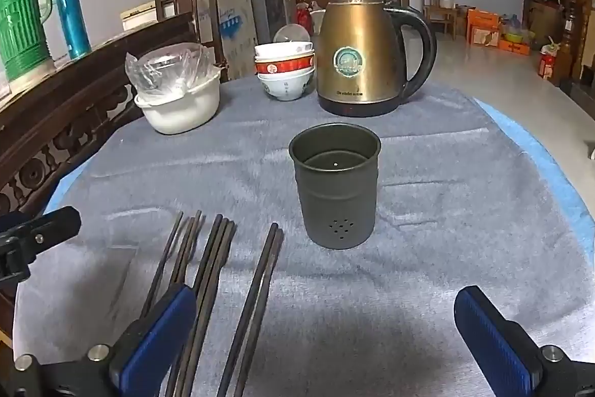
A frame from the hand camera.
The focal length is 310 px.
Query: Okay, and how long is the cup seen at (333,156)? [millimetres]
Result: 120 mm
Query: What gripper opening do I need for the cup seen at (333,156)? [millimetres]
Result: 71 mm
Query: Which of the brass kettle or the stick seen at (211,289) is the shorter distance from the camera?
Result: the stick
